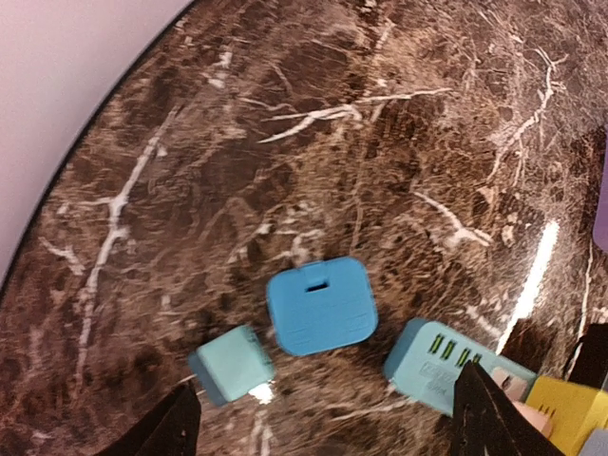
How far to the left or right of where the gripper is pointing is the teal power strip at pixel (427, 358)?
8 cm to the right
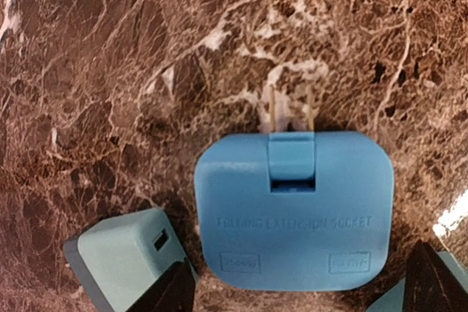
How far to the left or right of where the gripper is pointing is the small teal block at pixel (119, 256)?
6 cm to the left
